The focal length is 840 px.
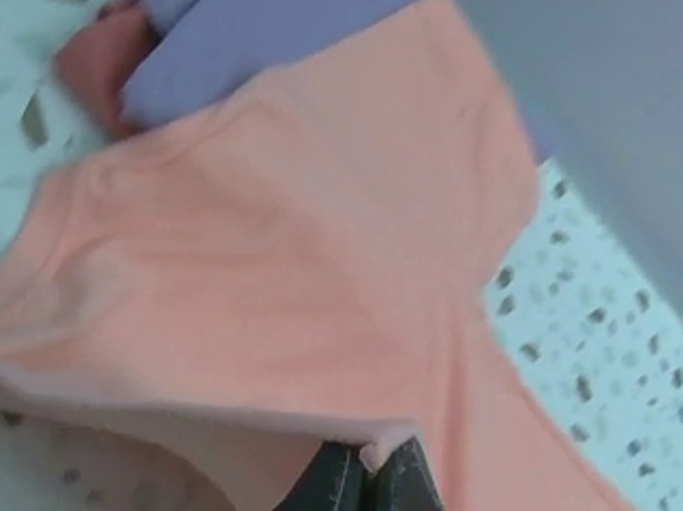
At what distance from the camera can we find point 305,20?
21.27 inches

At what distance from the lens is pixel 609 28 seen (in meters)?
0.651

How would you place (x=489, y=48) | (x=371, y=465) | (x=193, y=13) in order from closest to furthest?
(x=371, y=465) < (x=193, y=13) < (x=489, y=48)

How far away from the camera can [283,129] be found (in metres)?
0.501

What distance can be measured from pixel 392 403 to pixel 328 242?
11.7cm

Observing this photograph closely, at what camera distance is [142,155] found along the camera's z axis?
0.471 m

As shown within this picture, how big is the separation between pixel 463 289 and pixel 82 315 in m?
0.253

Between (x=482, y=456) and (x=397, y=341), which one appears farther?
(x=482, y=456)

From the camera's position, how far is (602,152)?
72.4 cm

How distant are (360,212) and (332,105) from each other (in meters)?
0.072

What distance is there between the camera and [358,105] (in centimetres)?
54.5

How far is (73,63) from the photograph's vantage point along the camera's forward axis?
47.7 centimetres

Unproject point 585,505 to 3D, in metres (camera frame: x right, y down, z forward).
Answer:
(0.187, 0.192, 0.615)

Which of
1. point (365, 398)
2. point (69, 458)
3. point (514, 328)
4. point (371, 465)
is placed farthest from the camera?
point (514, 328)

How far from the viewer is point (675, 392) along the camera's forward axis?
71.6cm

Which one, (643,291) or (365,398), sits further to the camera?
(643,291)

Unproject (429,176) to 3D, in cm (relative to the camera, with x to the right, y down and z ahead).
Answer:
(5.9, -5.2, 55.9)

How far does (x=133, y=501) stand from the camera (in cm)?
44.3

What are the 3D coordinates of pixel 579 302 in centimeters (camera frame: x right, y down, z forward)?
(19.8, 3.9, 68.1)

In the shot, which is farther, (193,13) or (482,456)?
(482,456)

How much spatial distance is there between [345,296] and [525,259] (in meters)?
0.212

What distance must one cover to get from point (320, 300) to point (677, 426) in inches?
15.15

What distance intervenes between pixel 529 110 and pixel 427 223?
23.7cm
